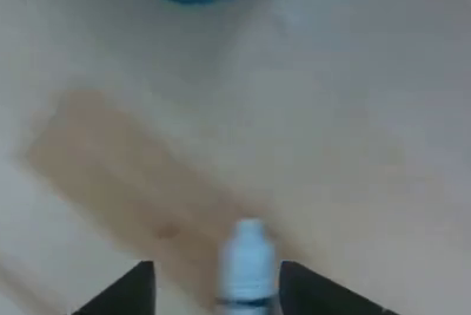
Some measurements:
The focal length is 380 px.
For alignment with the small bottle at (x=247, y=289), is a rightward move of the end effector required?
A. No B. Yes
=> B. Yes
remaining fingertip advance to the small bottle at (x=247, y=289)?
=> 1.5 centimetres
